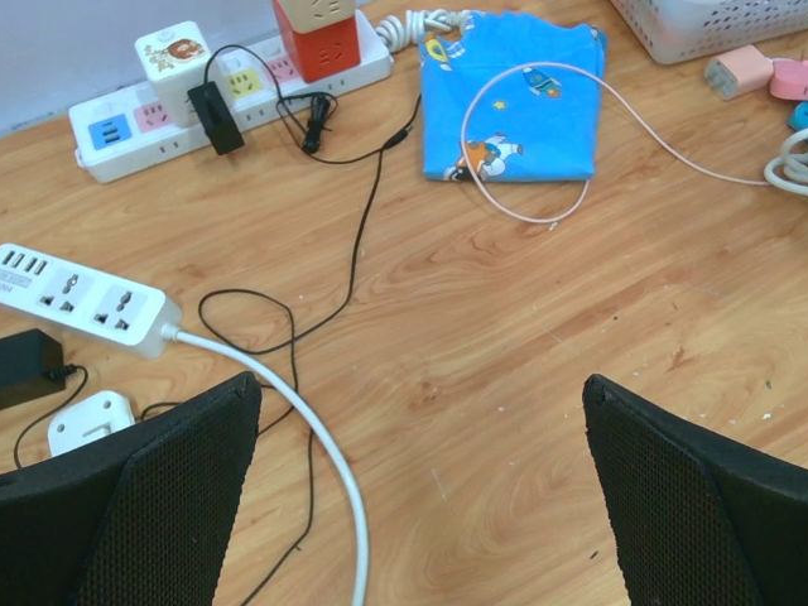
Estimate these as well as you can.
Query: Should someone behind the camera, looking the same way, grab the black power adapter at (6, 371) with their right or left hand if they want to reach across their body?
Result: Right
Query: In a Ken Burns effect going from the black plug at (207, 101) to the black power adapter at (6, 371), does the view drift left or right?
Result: Left
